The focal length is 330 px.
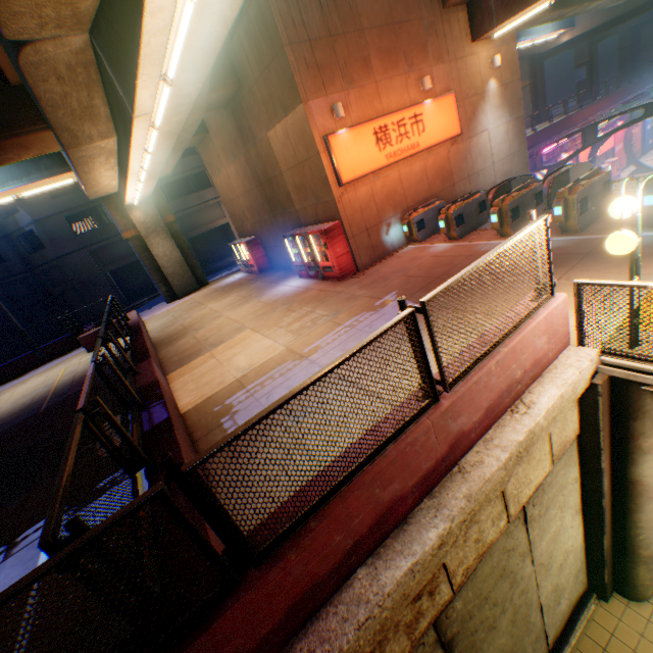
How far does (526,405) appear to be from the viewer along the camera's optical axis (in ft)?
14.2

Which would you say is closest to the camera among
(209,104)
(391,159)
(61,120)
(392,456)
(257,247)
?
(392,456)

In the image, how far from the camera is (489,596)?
15.3 feet

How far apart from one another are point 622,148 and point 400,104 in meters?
31.1

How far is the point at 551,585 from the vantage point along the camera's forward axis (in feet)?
19.5

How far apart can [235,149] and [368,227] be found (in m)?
8.28

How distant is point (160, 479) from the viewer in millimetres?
4266

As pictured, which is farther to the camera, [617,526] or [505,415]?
[617,526]

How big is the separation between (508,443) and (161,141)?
37.8 ft

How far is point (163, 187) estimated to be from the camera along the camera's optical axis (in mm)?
29906

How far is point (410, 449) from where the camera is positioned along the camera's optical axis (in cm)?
344

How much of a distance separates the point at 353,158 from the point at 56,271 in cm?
2933

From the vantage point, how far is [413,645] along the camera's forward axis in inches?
147

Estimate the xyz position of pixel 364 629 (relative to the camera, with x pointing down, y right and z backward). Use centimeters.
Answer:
(273, 34, -294)

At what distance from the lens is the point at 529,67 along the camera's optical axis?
37.3 metres

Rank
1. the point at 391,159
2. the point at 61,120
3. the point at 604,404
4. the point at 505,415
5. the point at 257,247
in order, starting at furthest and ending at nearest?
the point at 257,247 > the point at 391,159 > the point at 61,120 > the point at 604,404 > the point at 505,415

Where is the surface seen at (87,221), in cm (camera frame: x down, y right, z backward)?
(-892, -2042, -2786)

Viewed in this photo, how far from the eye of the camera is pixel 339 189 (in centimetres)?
1150

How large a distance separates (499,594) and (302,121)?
41.6 feet

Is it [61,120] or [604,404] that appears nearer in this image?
[604,404]

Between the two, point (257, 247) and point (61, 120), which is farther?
point (257, 247)

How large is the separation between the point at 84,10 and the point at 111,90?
2.47 metres

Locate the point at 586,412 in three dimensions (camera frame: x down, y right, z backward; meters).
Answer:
(1.33, 4.01, -5.05)
